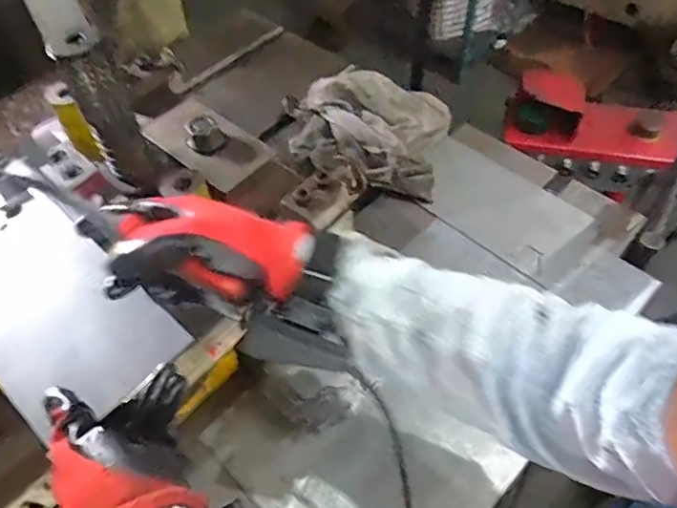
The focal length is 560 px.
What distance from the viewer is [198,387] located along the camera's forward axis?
57.2cm

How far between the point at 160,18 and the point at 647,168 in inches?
39.76

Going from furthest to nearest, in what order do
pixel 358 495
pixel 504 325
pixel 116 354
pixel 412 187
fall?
pixel 412 187
pixel 358 495
pixel 116 354
pixel 504 325

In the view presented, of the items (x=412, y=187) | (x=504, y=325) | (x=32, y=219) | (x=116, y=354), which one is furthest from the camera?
(x=412, y=187)

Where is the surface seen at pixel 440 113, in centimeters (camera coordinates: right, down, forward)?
(15.3, -21.2, 85.3)

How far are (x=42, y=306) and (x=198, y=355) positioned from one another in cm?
14.5

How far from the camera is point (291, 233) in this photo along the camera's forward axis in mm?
382

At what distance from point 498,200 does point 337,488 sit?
434mm

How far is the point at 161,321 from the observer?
0.436 m

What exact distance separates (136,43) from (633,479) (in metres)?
0.971

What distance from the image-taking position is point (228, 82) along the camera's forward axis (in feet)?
3.038

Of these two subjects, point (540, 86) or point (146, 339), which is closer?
point (146, 339)

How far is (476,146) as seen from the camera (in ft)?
2.757

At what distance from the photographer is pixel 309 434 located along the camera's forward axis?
0.586 metres

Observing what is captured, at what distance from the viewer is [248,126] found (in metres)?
0.917

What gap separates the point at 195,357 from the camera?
0.530m

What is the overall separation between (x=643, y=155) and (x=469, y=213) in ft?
2.103

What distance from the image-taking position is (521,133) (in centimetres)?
122.0

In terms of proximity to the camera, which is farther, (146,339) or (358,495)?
(358,495)

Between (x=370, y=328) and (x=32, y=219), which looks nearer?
(x=370, y=328)

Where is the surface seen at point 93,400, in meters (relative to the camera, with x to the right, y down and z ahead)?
(-0.178, 0.106, 0.406)

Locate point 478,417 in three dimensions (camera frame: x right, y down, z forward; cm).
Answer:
(8.9, 10.4, 36.2)

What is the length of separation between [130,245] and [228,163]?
0.277m
